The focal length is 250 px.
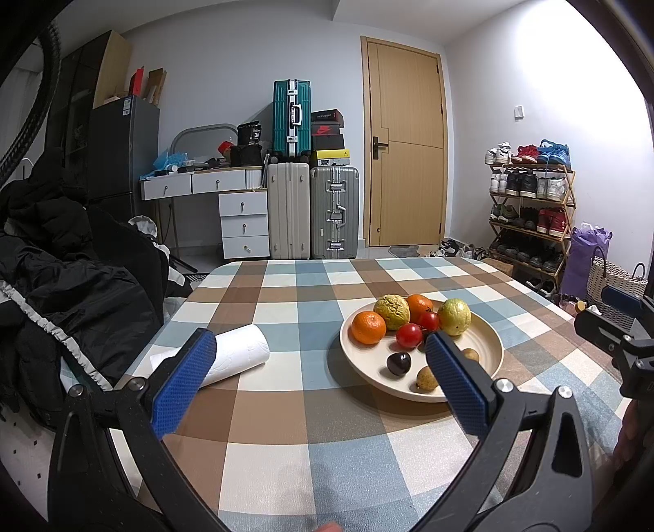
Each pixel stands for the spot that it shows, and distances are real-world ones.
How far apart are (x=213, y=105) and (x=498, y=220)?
9.601ft

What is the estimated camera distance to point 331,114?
7.228 feet

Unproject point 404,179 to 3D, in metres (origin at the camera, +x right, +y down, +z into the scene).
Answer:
(0.975, -0.919, 2.714)

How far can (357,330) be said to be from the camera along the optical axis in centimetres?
32.5

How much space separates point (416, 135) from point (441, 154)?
0.42 m

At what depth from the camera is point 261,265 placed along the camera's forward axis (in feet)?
2.16

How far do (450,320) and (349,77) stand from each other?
2.85 meters

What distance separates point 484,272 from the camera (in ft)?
1.95

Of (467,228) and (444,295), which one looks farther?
(467,228)

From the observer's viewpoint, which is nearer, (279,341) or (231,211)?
(279,341)

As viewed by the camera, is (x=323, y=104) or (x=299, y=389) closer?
(x=299, y=389)

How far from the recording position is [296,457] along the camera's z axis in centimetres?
16.9

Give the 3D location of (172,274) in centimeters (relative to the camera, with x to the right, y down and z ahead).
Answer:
(-57.9, 6.5, 86.5)

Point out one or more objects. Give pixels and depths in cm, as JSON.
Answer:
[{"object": "white paper roll", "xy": [237, 355], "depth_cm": 26.3}, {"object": "cream plate", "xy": [484, 335], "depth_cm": 30.2}]

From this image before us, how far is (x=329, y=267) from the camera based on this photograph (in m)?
0.65

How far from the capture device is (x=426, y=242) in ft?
9.98

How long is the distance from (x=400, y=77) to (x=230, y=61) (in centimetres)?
196.0

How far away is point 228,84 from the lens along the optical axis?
2056 mm
